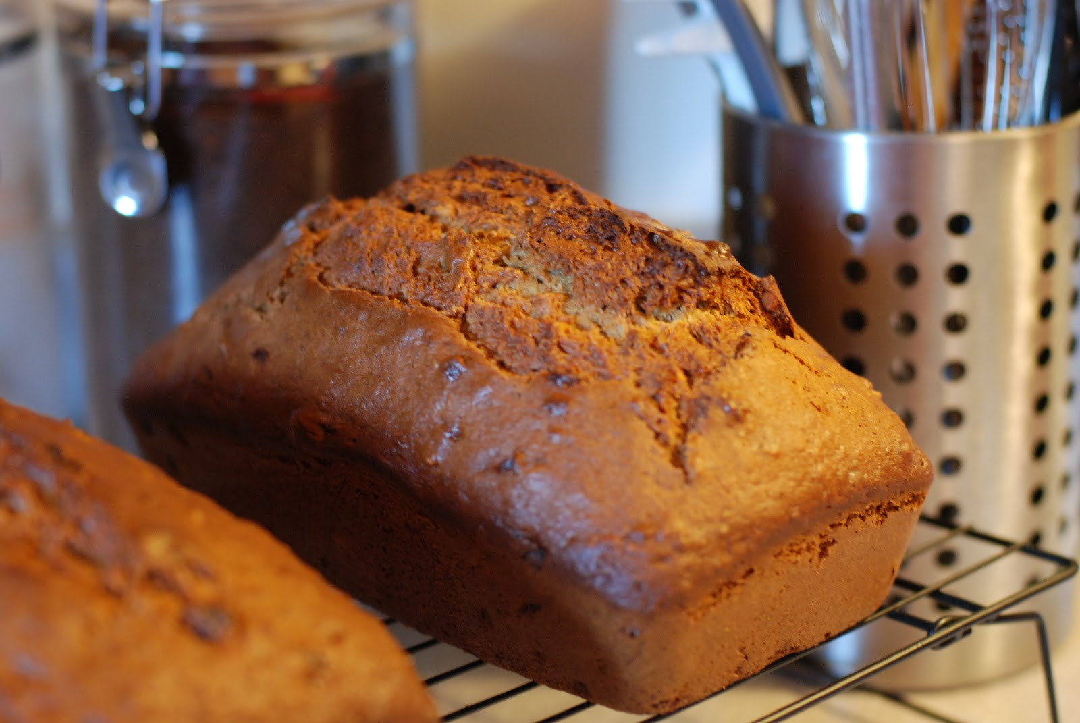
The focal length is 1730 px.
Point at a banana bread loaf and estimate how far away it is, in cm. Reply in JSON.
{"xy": [541, 433], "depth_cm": 40.1}
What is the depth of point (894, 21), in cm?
49.7
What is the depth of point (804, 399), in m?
0.417
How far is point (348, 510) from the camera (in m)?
0.453
